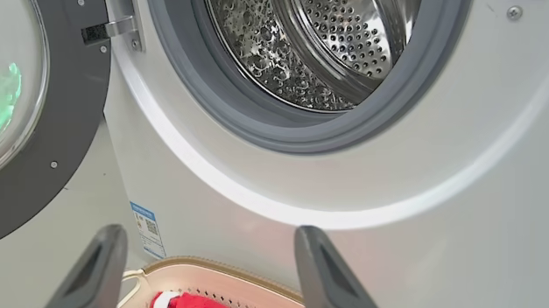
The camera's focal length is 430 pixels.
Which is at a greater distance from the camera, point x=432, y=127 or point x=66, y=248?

point x=66, y=248

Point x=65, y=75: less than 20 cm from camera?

No.

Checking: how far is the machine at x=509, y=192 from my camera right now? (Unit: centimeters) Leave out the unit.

33.8

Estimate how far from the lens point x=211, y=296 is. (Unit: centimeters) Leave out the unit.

53.3

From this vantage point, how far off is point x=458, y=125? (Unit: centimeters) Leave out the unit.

36.1

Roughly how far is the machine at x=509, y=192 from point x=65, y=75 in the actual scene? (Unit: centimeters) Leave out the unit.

43.3

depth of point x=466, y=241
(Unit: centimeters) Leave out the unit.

37.0

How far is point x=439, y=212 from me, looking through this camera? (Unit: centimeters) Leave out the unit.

37.4

